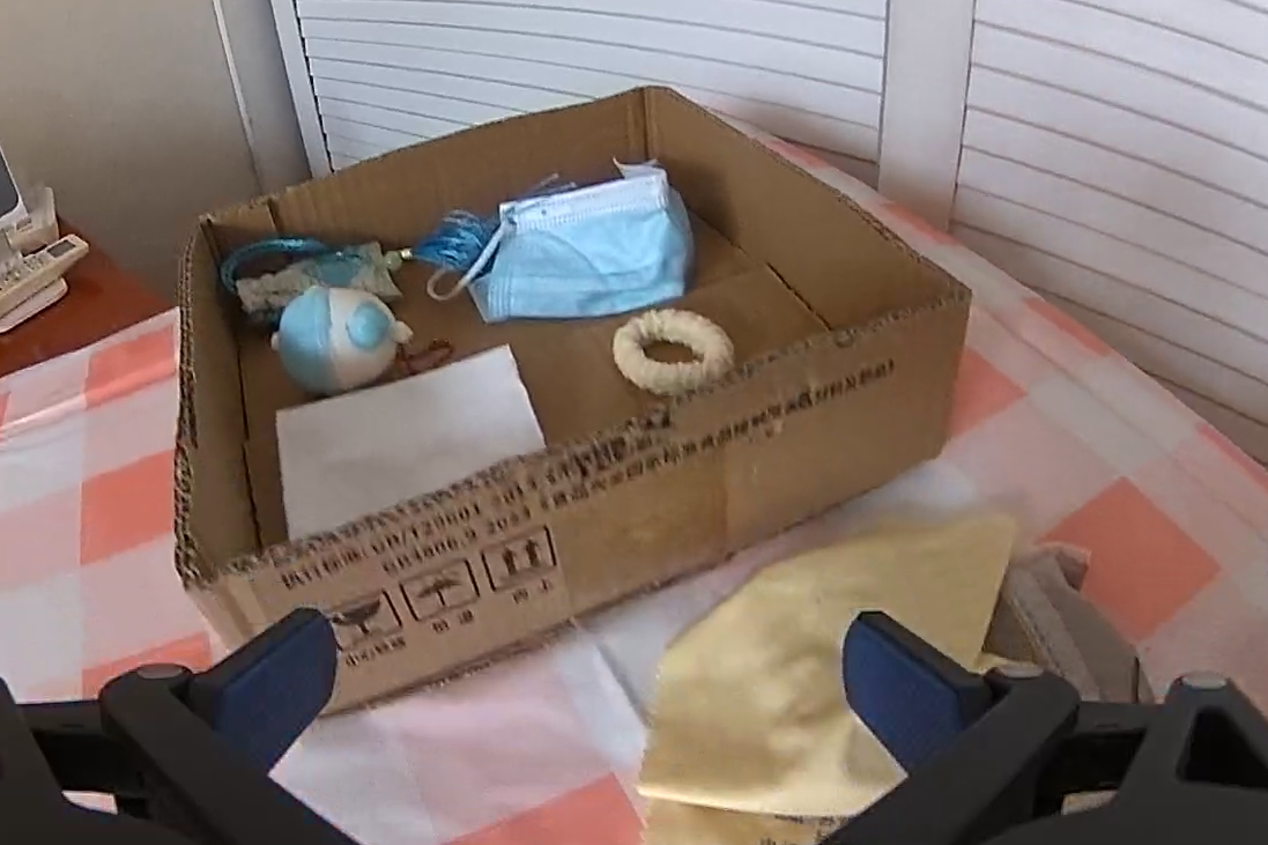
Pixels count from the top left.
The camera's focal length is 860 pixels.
Can you estimate how wide the blue face mask actually is (cm)? No need to be exact.
Answer: 6 cm.
distance camera the box
(in cm) No need to be exact.
Answer: 26 cm.
Report the depth value at the yellow cloth seen at (757, 728). (in cm) No need to be exact.
Answer: 23 cm.
